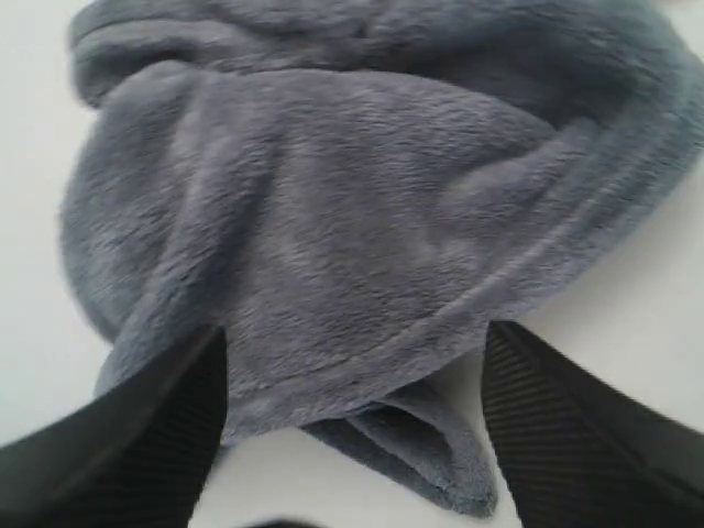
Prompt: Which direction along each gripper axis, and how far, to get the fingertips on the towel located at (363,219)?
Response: right by 0.003 metres, up by 0.008 metres and forward by 0.090 metres

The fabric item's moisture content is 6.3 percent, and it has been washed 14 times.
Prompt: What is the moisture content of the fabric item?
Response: The moisture content of the fabric item is 6.3 percent.

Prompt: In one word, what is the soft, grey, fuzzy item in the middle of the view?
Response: Towel

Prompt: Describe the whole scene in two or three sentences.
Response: A soft grey cloth lies rumpled on a plain white surface. Two dark, blurry gripper fingers reach in from the bottom left and bottom right corners.

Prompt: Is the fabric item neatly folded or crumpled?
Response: It is crumpled, with loose folds and creases.

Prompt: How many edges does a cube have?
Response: Twelve edges

